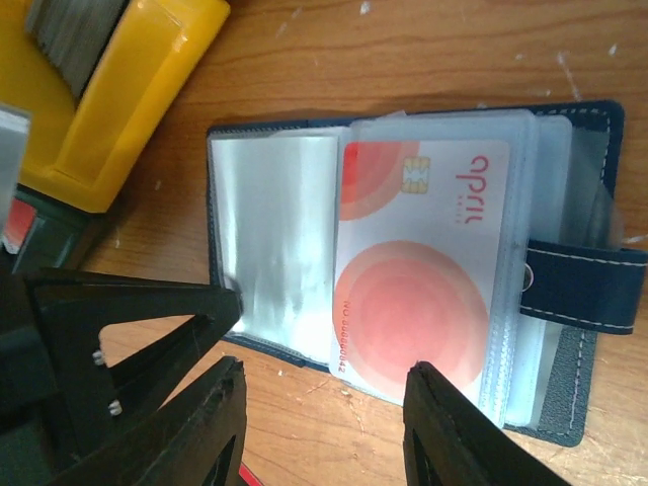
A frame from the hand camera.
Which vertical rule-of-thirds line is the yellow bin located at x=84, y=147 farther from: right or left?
Right.
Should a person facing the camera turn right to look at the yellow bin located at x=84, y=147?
Yes.
